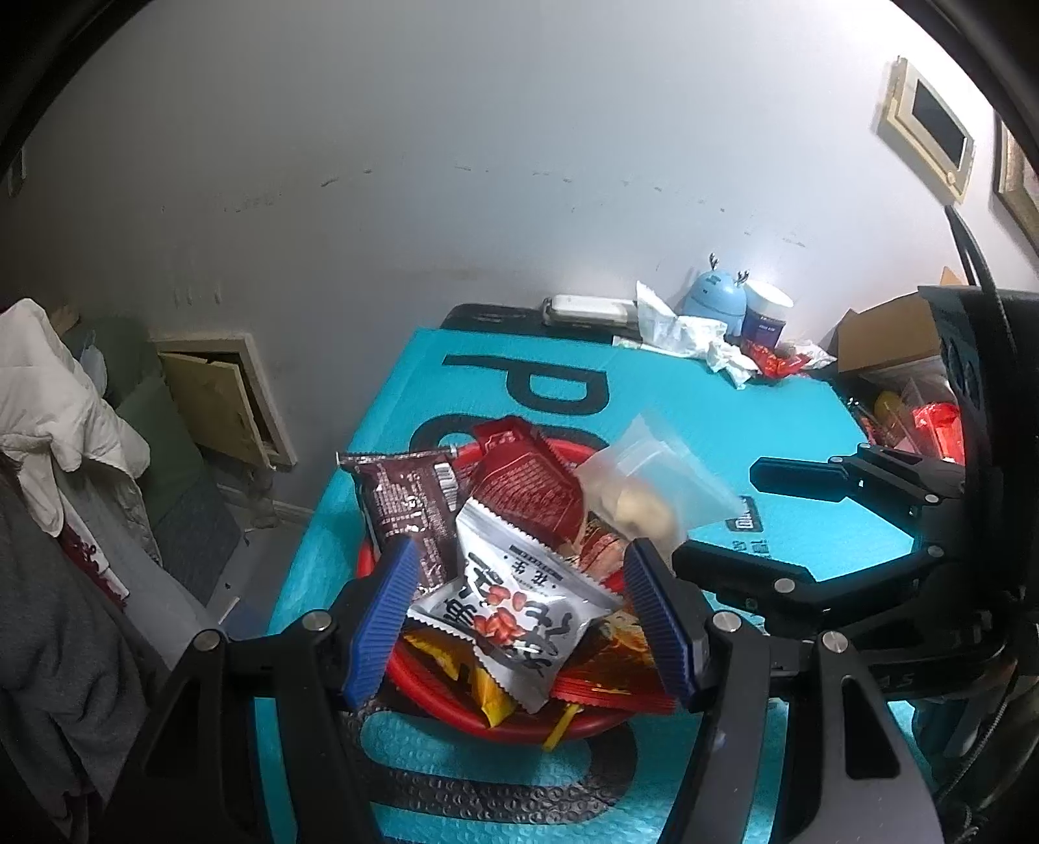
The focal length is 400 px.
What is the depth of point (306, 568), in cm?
22.5
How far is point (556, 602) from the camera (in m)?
0.153
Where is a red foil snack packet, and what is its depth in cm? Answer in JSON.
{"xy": [521, 479], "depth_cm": 16.6}
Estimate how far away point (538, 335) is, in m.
0.479
